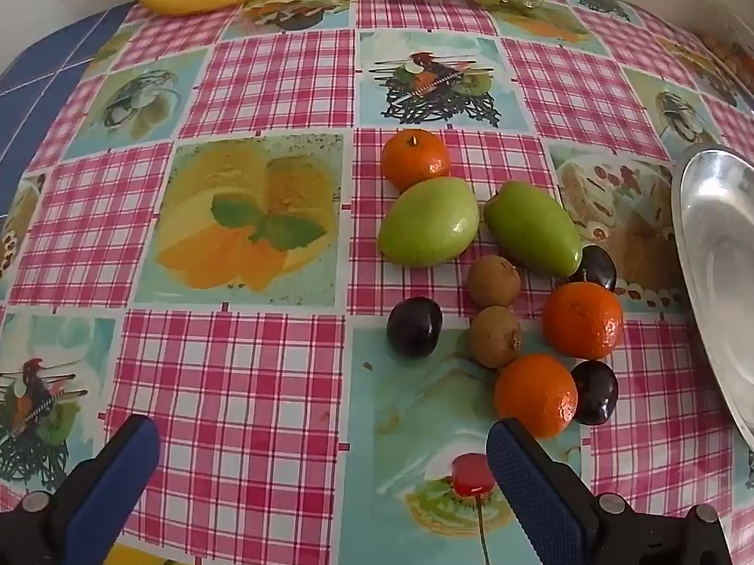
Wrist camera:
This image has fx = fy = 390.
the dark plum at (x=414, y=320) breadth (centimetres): 2.3
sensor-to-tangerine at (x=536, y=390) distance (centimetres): 13.6
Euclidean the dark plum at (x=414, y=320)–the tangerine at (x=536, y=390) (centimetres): 5.9
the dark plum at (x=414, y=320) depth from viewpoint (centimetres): 16.2
